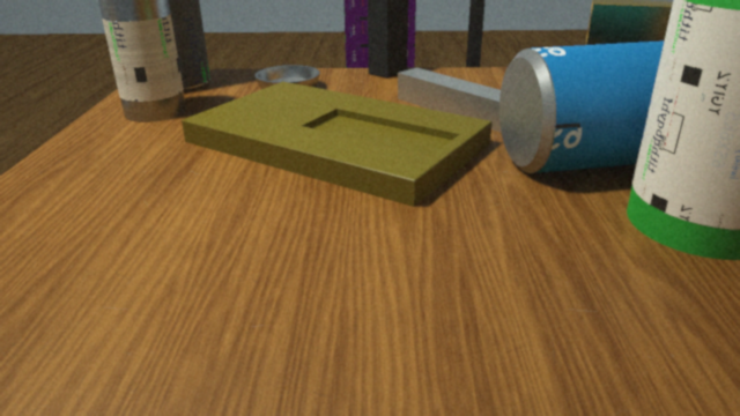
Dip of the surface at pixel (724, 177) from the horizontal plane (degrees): 90
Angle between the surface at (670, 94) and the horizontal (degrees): 90
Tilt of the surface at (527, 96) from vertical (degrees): 0
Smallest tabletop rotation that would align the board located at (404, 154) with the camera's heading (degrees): 57
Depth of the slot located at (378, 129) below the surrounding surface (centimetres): 0.5
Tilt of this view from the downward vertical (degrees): 61
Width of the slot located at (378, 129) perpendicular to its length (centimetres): 3.7
